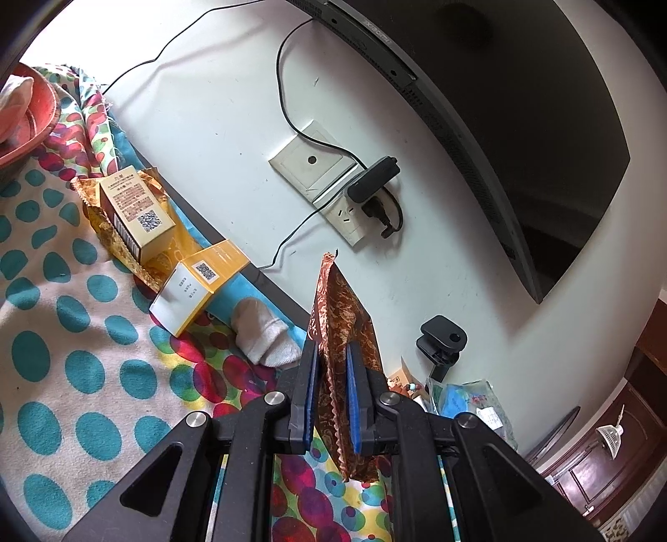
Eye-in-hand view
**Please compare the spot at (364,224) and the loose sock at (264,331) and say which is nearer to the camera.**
The loose sock at (264,331) is closer.

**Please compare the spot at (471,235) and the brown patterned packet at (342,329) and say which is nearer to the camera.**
The brown patterned packet at (342,329) is closer.

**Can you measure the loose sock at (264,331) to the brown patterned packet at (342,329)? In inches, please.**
Roughly 3.4 inches in a straight line.

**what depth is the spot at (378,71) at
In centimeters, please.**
24.1 centimeters, roughly.

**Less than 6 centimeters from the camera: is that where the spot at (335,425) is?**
no

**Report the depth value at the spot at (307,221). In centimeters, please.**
About 33.1 centimeters from the camera.

